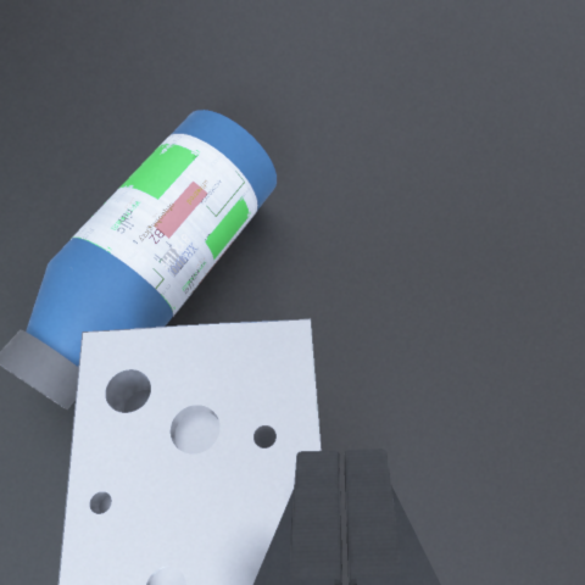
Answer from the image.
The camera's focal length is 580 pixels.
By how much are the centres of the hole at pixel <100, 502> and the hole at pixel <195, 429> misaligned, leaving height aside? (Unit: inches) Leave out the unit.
1.1
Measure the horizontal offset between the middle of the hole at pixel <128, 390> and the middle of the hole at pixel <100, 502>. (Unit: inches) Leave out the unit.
1.1
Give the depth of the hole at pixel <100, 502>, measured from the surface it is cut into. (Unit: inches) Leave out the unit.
0.3
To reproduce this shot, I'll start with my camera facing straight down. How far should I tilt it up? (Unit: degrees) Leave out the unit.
25
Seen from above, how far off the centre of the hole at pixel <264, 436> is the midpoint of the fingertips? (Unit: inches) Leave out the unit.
0.8
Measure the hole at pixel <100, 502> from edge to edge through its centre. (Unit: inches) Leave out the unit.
0.2
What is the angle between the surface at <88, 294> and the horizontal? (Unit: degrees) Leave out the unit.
27
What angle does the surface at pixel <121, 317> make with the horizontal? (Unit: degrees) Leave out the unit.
53
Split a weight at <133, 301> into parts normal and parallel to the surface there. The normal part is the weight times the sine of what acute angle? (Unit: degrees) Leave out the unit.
43
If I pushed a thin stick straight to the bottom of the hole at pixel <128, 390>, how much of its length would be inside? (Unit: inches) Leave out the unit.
0.8
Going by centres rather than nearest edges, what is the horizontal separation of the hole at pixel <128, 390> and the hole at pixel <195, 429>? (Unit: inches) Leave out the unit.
0.8
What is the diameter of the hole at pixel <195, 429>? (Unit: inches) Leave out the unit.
0.5
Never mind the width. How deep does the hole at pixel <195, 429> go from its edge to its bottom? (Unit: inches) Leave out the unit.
0.3
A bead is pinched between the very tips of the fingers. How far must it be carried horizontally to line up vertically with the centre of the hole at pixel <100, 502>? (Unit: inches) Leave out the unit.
2.3
